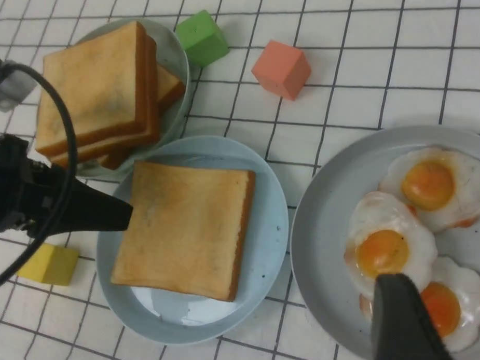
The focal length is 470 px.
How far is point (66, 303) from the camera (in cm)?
46.2
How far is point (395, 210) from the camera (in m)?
0.358
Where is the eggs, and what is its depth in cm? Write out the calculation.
Location: (383, 249)
Edges: (345, 250), (432, 234)
Size in pixels = √((432 - 345)² + (250 - 234)²) = 88 px
Physical size ≈ 6.8 cm
Distance = focal length · physical size / size in pixels = 470 · 6.8 / 88 = 36.3 cm
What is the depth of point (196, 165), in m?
0.456
